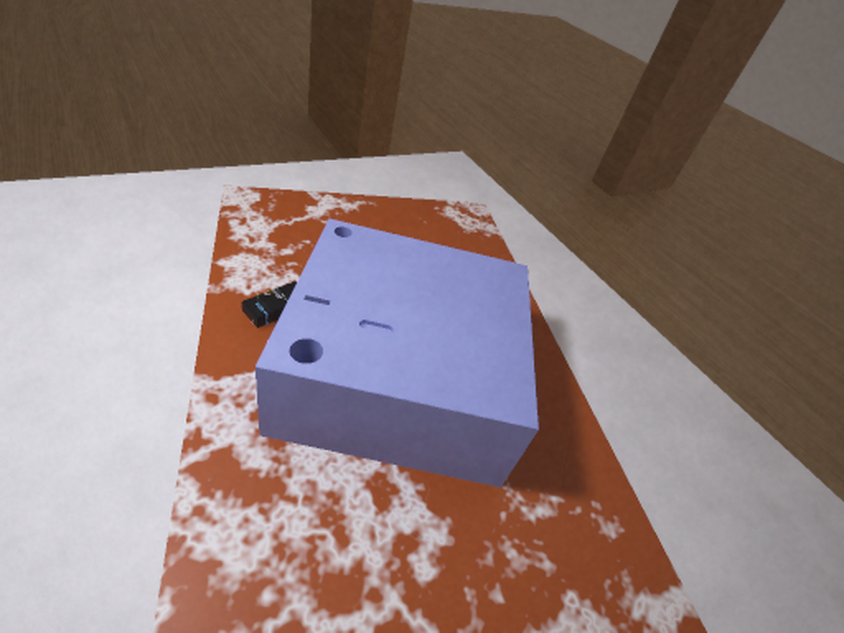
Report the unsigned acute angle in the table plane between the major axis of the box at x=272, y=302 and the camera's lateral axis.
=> 44 degrees
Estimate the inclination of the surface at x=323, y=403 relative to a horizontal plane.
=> 90 degrees
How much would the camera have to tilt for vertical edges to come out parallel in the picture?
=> 43 degrees
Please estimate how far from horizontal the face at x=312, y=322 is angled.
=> 0 degrees
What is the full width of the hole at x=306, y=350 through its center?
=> 2.1 centimeters
